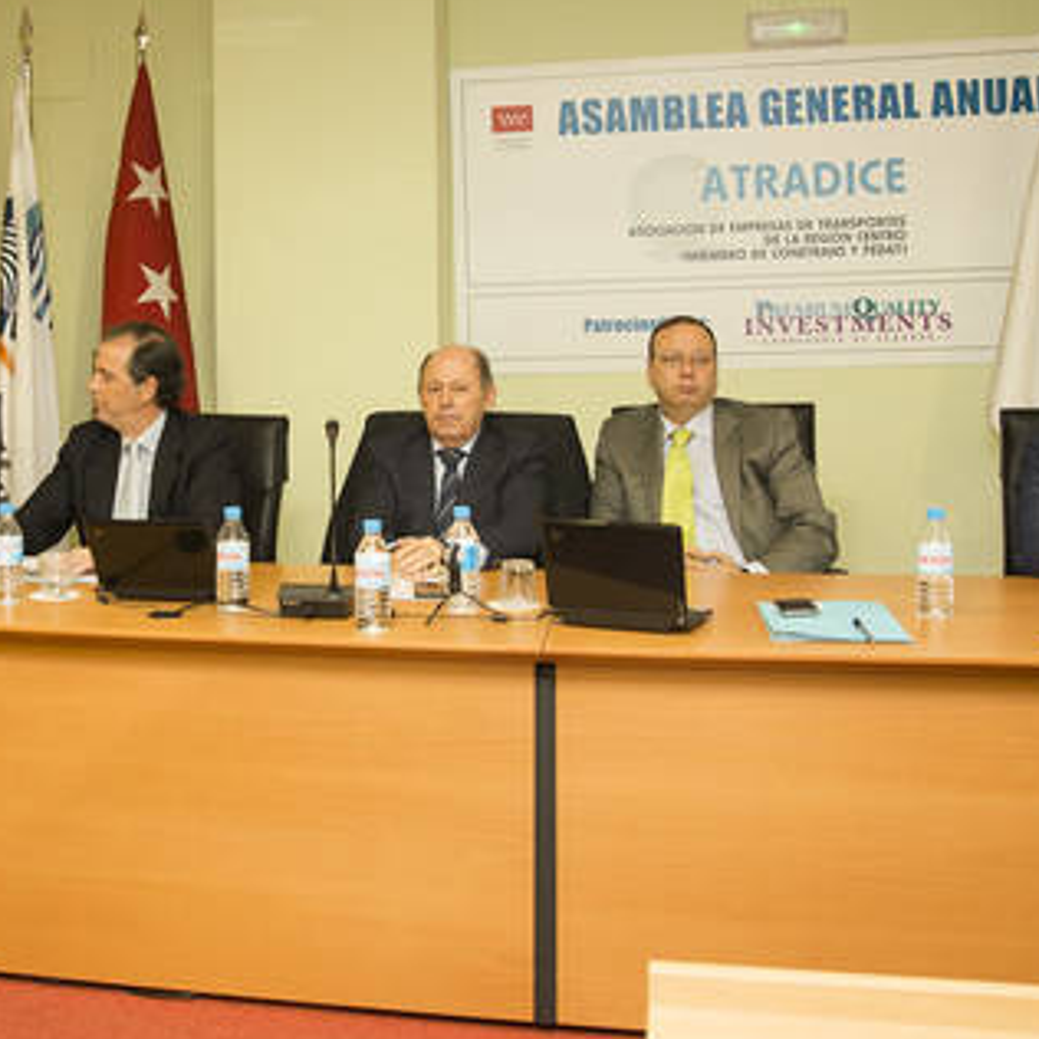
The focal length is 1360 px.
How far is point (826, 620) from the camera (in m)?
2.41
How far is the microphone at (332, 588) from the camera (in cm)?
260.2
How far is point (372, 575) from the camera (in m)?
2.50
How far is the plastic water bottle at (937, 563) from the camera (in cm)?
253.5
